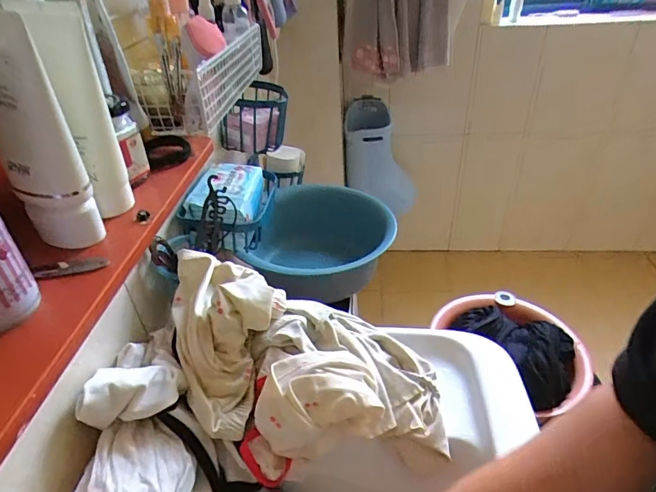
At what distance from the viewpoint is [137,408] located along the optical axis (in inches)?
16.62

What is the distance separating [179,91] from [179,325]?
261 mm

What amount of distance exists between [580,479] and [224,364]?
1.094 ft

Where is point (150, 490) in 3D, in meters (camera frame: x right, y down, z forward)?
(-0.159, 0.218, 0.392)

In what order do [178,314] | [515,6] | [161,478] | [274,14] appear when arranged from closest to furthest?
1. [161,478]
2. [178,314]
3. [274,14]
4. [515,6]

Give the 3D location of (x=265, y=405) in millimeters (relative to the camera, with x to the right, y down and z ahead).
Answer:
(-61, 157, 432)

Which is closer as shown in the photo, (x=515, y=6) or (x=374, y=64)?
(x=374, y=64)

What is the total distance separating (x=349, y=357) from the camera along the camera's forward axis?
0.469 metres

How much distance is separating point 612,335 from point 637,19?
1.221 metres

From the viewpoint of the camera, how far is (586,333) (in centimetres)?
187.8

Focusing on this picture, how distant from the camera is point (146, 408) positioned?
42.5cm

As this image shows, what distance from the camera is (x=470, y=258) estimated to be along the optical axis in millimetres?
2016

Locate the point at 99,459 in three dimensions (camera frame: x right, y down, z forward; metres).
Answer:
(-0.208, 0.194, 0.400)

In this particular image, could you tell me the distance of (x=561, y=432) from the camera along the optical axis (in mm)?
346

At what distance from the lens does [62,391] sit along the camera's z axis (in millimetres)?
410

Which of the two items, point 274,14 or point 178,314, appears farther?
point 274,14

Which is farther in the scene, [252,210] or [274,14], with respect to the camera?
[274,14]

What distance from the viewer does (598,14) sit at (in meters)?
1.393

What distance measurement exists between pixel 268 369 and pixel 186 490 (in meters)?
0.132

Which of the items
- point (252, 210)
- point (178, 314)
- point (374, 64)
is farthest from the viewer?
point (374, 64)

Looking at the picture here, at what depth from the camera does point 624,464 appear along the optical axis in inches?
12.73

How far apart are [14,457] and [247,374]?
21.0 centimetres

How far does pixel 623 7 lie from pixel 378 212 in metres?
1.132
